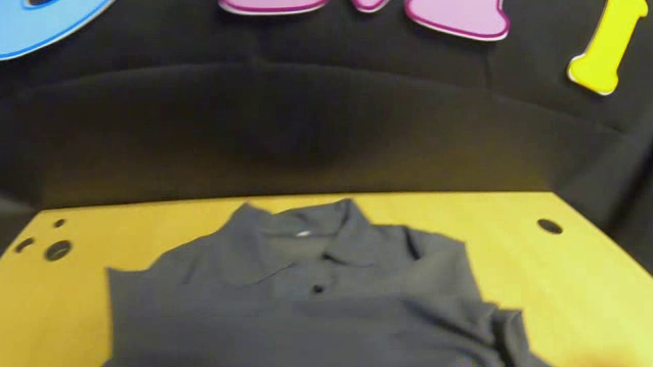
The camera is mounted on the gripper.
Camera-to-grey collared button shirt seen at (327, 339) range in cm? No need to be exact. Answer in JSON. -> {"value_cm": 29}
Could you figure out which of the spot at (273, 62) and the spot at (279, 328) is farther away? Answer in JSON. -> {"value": "spot at (273, 62)"}
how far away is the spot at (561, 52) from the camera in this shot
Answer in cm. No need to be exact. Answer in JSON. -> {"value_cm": 37}
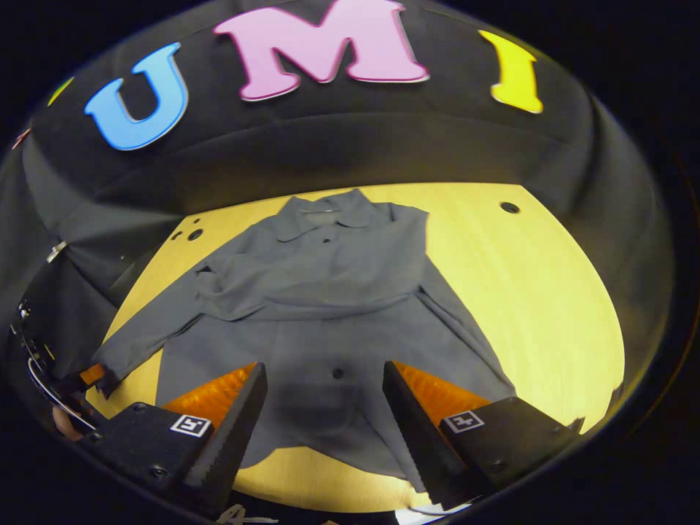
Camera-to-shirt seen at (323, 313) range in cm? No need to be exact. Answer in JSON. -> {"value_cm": 31}
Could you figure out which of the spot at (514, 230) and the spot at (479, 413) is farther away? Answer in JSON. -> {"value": "spot at (514, 230)"}
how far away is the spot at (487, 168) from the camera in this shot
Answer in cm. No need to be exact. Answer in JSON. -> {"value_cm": 51}
